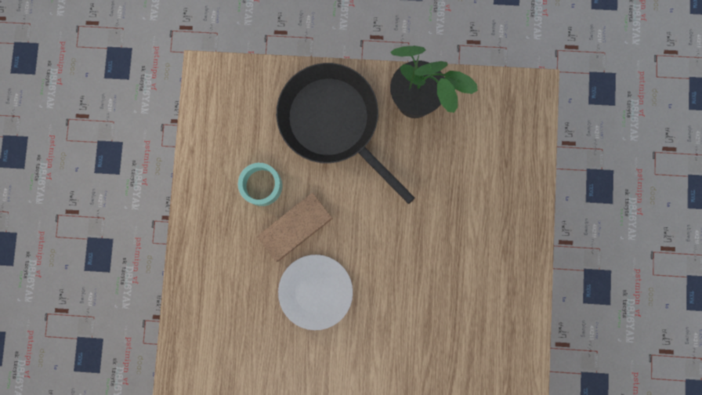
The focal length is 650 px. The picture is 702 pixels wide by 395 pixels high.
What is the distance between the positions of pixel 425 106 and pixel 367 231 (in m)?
0.323

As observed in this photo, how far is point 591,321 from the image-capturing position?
2.223m

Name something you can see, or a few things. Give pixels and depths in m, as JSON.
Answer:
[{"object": "pan", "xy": [331, 117], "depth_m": 1.559}, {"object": "box", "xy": [294, 227], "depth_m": 1.500}, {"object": "plate", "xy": [315, 292], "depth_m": 1.518}]

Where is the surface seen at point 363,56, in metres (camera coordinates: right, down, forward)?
(0.044, -0.506, 2.343)

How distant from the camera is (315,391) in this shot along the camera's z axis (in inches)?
59.04

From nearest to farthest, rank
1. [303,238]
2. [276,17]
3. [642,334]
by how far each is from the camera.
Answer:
1. [303,238]
2. [642,334]
3. [276,17]

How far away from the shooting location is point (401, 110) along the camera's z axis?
1447 millimetres

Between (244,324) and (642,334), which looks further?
(642,334)

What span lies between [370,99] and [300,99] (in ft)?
0.556

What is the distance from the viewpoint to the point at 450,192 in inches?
60.47

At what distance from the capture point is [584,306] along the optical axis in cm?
222.9

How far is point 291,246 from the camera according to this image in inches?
58.88

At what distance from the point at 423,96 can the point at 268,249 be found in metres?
0.493

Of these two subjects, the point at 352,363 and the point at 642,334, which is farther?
the point at 642,334

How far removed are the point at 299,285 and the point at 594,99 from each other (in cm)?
136.6

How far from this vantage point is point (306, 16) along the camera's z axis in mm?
2365

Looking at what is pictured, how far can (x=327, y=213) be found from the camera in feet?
4.923

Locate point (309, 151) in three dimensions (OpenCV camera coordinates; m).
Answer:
(-0.099, -0.109, 1.546)
